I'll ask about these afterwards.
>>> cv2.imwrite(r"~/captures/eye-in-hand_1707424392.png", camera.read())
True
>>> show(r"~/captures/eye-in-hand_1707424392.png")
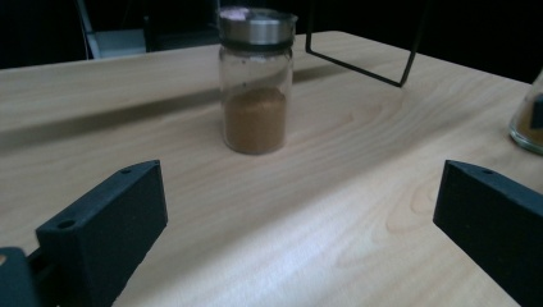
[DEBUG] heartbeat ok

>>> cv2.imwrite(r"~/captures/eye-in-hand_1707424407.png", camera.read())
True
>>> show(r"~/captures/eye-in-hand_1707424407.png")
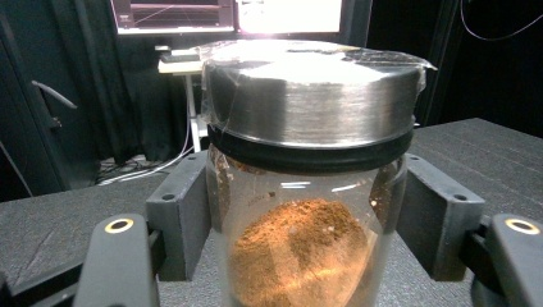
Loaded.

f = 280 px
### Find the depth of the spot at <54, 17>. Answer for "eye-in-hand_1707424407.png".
About 172.4 centimeters

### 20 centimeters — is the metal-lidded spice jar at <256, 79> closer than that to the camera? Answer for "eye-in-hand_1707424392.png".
Yes

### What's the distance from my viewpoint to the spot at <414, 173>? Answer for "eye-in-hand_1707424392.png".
About 18.0 centimeters

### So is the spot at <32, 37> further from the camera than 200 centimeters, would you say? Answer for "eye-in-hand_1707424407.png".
No

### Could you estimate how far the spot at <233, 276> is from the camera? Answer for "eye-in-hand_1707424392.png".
About 11.3 centimeters

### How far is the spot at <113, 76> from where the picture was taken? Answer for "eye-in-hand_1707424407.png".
About 197.0 centimeters

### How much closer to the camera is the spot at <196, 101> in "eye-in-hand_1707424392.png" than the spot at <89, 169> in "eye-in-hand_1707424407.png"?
135.8 centimeters

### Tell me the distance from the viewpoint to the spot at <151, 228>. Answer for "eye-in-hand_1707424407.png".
About 7.1 centimeters

